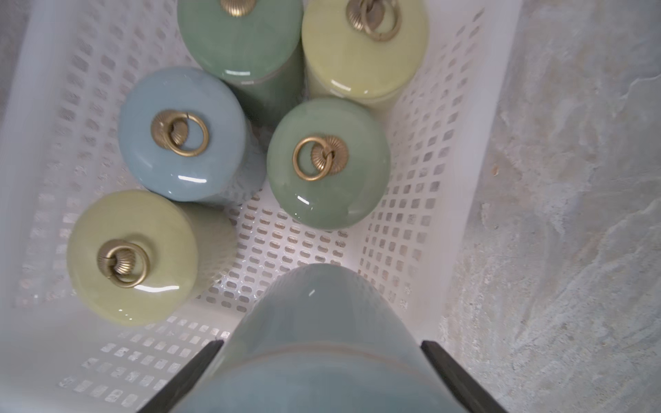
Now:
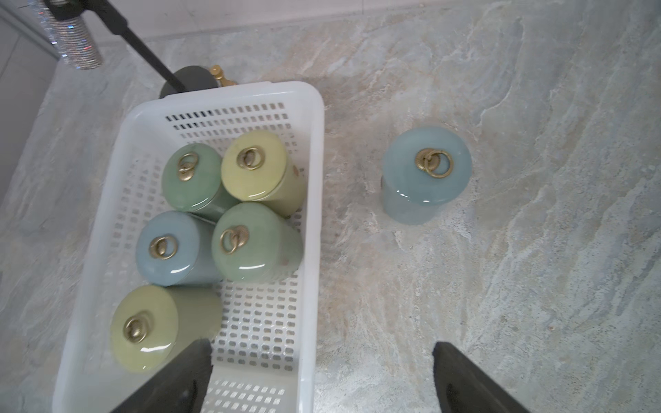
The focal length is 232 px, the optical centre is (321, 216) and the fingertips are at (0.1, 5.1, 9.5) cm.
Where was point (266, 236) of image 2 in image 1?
[373, 170]
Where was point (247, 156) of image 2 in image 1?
[372, 9]
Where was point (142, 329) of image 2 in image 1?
[135, 265]
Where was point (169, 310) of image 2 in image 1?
[184, 243]
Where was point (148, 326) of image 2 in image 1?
[147, 261]
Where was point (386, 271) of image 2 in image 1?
[459, 248]
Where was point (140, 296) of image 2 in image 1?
[129, 209]
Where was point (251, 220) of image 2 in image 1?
[353, 135]
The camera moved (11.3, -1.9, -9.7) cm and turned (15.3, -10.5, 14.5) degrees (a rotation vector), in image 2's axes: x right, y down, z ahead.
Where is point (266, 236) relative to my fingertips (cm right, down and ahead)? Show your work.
Same point in image 1: (373, 170)
Lens distortion: small
Corrected for the turn = (373, 170) rotated by (-15.3, 10.5, -14.5) degrees = (412, 214)
Shift in x = 412 − 266 = 146 px
Pixels from centre = 412 − 321 = 91 px
Depth = (focal length × move right − pixels from centre × move ahead) ÷ shift = (232 × 11.3 − 91 × (-9.7)) ÷ 146 = (2621.6 − (-882.7)) ÷ 146 = 3504.3 ÷ 146 = 24.0 cm
Right of the camera ≈ -5.6 cm
Down from the camera ≈ 1.9 cm
From the fingertips = (right, down, depth) − fingertips = (-5.6, 1.9, 24.0) − (0.1, 5.1, 9.5) = (-5.7, -3.2, 14.5) cm
Between the fingers? no
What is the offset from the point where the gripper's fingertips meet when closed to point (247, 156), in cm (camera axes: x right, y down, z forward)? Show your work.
Same point in image 1: (372, 9)
Lens distortion: small
Corrected for the turn = (372, 9) rotated by (-15.3, 10.5, -14.5) degrees = (365, 86)
Shift in x = 365 − 247 = 118 px
Pixels from centre = 365 − 321 = 44 px
Depth = (focal length × move right − pixels from centre × move ahead) ÷ shift = (232 × 11.3 − 44 × (-9.7)) ÷ 118 = (2621.6 − (-426.8)) ÷ 118 = 3048.4 ÷ 118 = 25.8 cm
Right of the camera ≈ -8.2 cm
Down from the camera ≈ -6.2 cm
From the fingertips = (right, down, depth) − fingertips = (-8.2, -6.2, 25.8) − (0.1, 5.1, 9.5) = (-8.3, -11.3, 16.3) cm
Between the fingers? no
